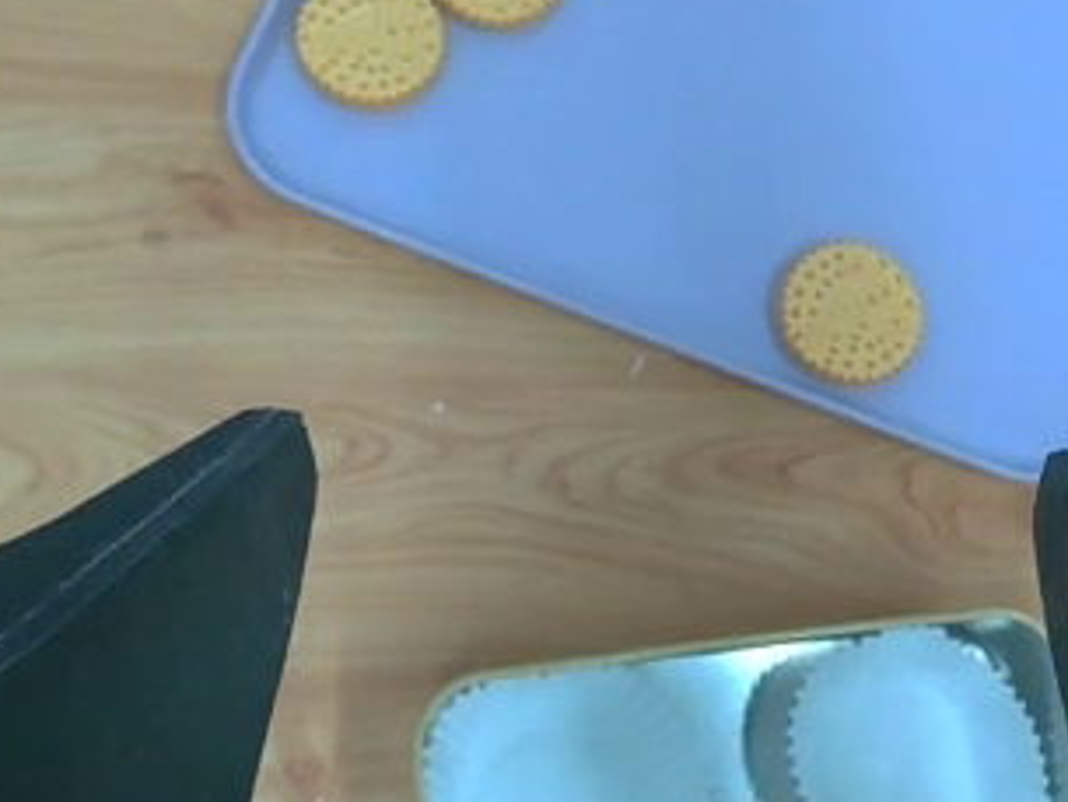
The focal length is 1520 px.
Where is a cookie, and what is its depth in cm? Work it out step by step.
Position in the image: (365, 15)
Edge pixels: (295, 38), (442, 38)
Size in pixels = 442 - 295 = 147 px
True size ≈ 4.7 cm
Depth = focal length · true size / size in pixels = 1520 · 4.7 / 147 = 48.6 cm
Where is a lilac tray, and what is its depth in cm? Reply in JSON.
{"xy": [870, 47], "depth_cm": 53.0}
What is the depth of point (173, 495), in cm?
11.8
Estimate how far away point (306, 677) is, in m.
0.438
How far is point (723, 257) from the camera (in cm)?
49.7
